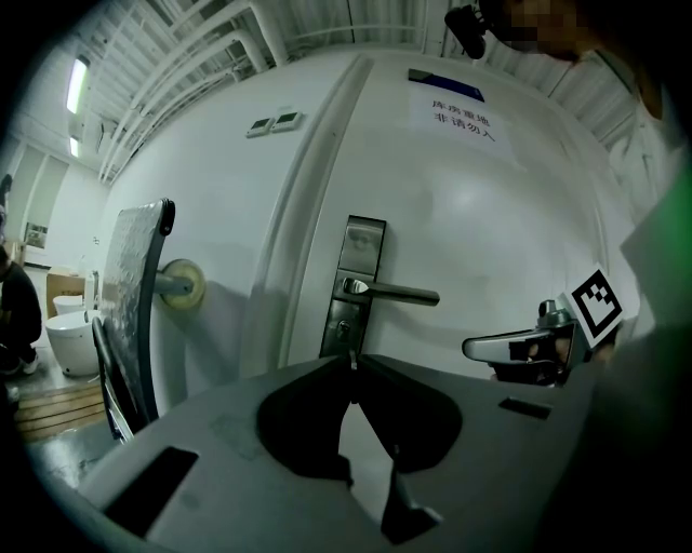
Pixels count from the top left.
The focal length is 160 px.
Q1. does the lock plate located at <354, 286> sit further than 100 millimeters away from the lens
Answer yes or no.
A1. yes

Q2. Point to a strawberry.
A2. I don't see a strawberry.

Q3. How much distance separates the camera from pixel <410, 245>? No need to be exact.
A3. About 278 millimeters.

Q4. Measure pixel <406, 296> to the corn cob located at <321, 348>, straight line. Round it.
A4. I don't see a corn cob.

Q5. Does the camera see pixel <487, 315> at a greater distance than pixel <250, 143>? Answer yes or no.
A5. no

